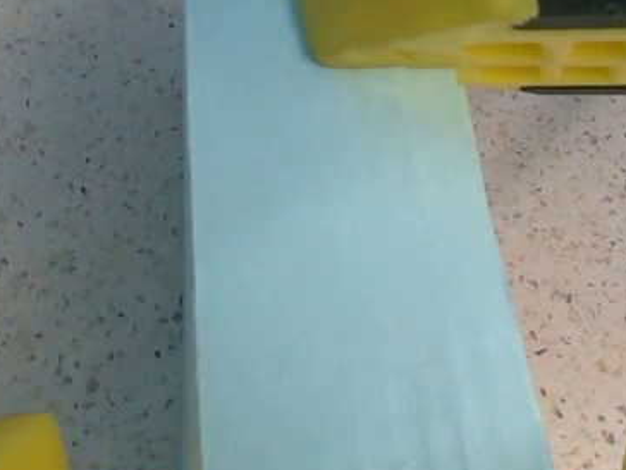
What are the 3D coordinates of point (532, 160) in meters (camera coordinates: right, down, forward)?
(0.077, -0.026, 0.231)

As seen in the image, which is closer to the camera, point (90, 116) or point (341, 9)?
point (341, 9)

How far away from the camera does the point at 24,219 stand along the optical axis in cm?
20.1

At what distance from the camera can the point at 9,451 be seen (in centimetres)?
8.2

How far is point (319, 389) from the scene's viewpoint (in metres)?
0.083

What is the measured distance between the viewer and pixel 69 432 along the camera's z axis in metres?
0.178

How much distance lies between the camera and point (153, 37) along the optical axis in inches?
9.24

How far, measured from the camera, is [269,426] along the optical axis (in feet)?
0.265

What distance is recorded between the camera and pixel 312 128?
95 millimetres

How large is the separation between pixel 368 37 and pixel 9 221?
0.150m

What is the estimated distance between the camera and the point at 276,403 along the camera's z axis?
0.269 feet

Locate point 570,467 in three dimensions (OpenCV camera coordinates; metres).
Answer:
(0.073, 0.065, 0.189)

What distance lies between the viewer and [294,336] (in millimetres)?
85

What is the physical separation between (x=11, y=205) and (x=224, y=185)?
0.443ft

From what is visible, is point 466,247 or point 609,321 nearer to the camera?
point 466,247

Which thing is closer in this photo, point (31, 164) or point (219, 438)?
point (219, 438)

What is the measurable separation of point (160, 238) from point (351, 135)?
4.77 inches

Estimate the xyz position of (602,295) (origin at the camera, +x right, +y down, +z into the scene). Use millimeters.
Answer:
(93, 19, 212)

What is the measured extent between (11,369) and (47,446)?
0.337 ft
